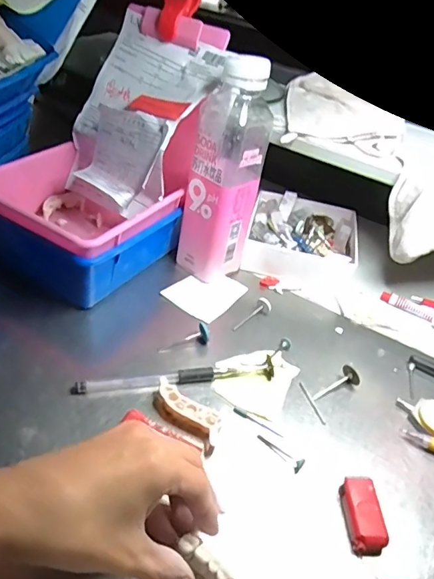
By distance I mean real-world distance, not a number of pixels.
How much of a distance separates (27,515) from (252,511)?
6.64 inches

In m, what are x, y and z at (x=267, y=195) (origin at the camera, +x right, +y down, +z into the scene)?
(0.065, -0.121, 0.617)

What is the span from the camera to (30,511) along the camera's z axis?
0.22 meters

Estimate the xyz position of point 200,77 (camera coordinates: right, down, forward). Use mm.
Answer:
(-16, -208, 469)

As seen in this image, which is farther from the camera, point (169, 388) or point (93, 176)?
point (93, 176)

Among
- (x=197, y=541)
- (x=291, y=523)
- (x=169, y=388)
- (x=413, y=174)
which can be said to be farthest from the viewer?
(x=413, y=174)

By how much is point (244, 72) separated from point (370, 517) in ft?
1.19

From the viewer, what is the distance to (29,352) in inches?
16.43

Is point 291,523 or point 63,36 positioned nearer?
point 291,523

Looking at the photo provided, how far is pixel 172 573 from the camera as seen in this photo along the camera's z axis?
26.6 centimetres

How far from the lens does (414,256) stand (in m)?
0.48

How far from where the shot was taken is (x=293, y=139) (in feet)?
1.69

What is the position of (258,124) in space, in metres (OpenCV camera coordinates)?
(0.038, -0.151, 0.439)

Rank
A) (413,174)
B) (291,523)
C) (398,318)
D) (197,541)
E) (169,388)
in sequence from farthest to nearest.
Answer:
(398,318)
(413,174)
(169,388)
(291,523)
(197,541)

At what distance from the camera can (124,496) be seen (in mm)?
240

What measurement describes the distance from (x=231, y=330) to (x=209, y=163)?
0.525 feet

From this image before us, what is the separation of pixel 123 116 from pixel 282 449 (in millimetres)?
344

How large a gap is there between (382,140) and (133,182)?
0.26m

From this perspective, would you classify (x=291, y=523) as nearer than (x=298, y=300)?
Yes

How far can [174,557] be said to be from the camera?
0.27 m

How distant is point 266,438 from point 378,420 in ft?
0.34

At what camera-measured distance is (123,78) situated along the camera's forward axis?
51.0 centimetres

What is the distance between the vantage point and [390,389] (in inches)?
17.30
